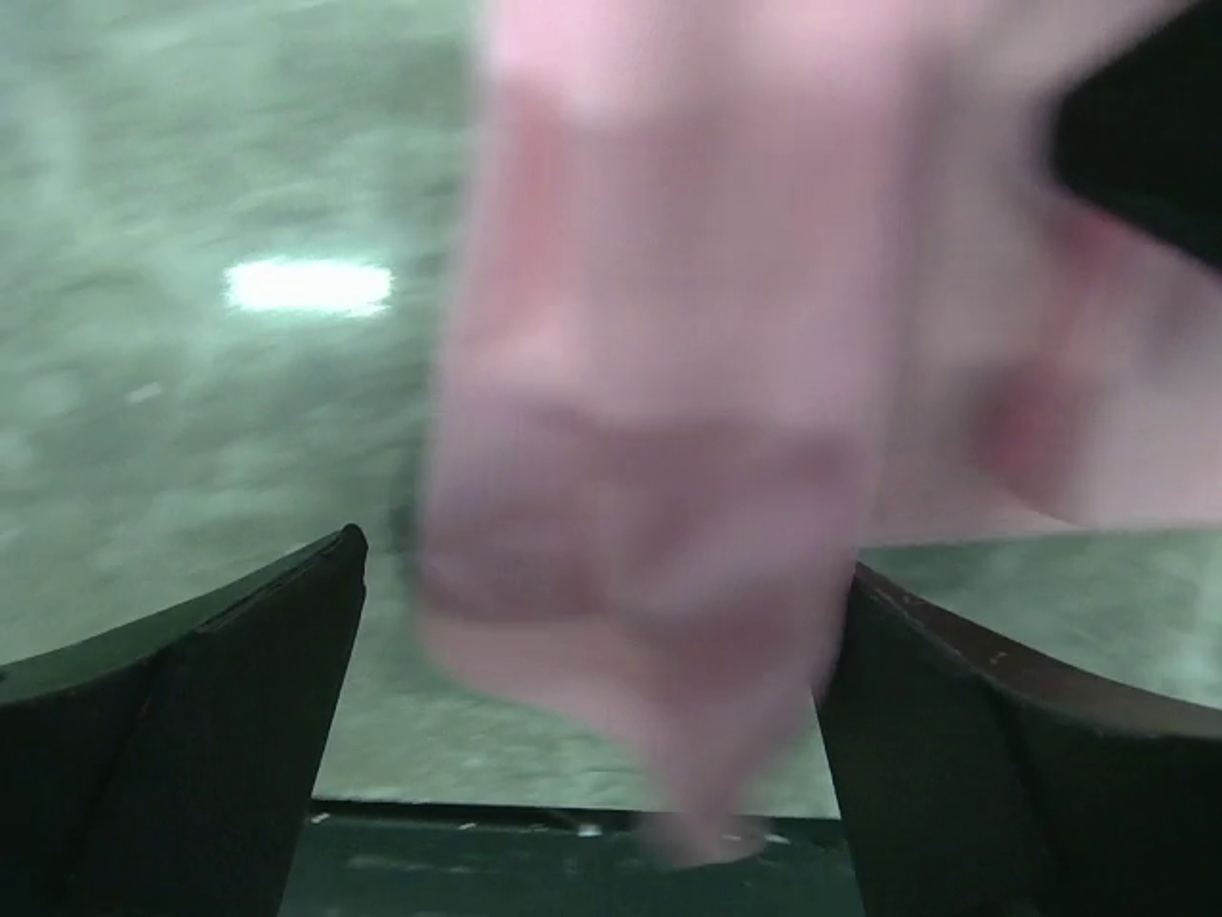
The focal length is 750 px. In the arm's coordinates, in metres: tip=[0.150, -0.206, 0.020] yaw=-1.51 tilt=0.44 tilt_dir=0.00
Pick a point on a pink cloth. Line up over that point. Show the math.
Pink cloth: at (787, 316)
Going straight down, the gripper lands at: (578, 552)
Gap right in the image ≈ 0.035 m
Gap up in the image ≈ 0.049 m
Image right, in the arm's axes = (cos(yaw), sin(yaw)) = (cos(-1.51), sin(-1.51)) = (0.061, -0.998)
Image up, in the arm's axes = (-sin(yaw), cos(yaw)) = (0.998, 0.061)
Move = gap right * image right + gap up * image up = 0.035 * (0.061, -0.998) + 0.049 * (0.998, 0.061) = (0.051, -0.032) m
Target = tip + move = (0.150, -0.206) + (0.051, -0.032) = (0.201, -0.238) m
Length of the move = sqrt(0.051^2 + (-0.032)^2) = 0.060 m
Lined up before the move (within 0.02 m)? 0.060 >= 0.02, so no
